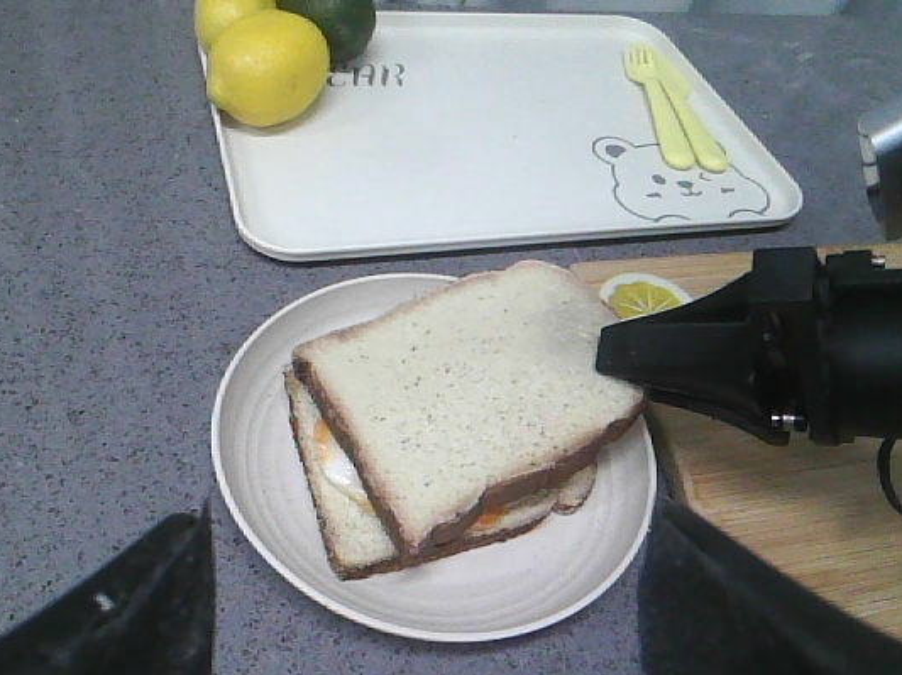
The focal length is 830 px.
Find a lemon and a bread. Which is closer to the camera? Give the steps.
Lemon: pixel (271, 58), depth ≈ 49.8 cm
Bread: pixel (466, 401), depth ≈ 34.7 cm
Comparison: 34.7 < 49.8
Closer to the camera: bread
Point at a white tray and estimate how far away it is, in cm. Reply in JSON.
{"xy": [454, 139], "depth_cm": 57.1}
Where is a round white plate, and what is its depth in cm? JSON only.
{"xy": [511, 587], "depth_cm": 34.8}
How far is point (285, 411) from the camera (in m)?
0.389
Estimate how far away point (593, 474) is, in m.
0.379
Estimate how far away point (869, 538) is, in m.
0.385
